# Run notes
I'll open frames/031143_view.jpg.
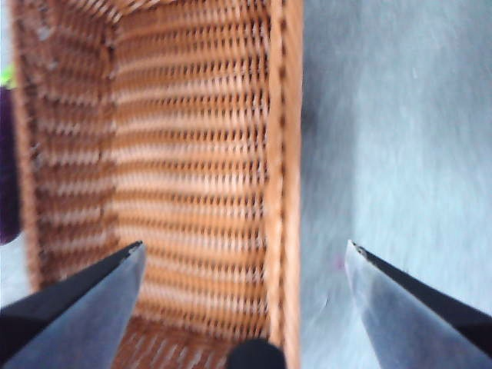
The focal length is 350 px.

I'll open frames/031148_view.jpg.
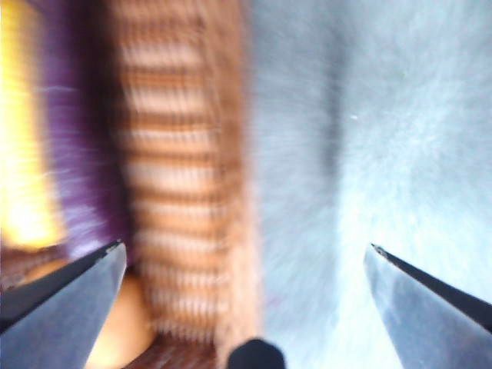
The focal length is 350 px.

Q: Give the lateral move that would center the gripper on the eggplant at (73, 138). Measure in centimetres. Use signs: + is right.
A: -7.9
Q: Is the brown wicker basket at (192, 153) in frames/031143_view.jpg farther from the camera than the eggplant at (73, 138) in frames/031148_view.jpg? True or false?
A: True
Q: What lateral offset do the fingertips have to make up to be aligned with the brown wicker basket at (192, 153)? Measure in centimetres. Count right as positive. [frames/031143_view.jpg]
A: -4.0
